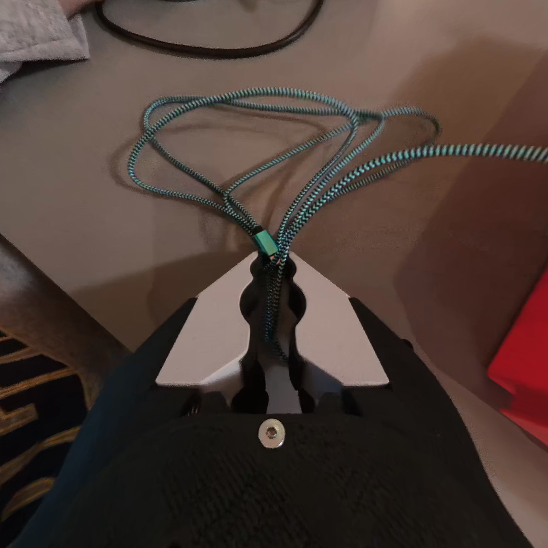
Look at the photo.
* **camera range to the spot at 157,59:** 186 millimeters.
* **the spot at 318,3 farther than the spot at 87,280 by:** 30 millimeters.
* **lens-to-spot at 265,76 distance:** 181 millimeters.
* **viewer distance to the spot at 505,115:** 170 millimeters.
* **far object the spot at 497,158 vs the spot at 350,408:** The spot at 497,158.
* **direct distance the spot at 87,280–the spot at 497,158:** 300 millimeters.
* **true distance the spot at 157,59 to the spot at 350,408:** 269 millimeters.
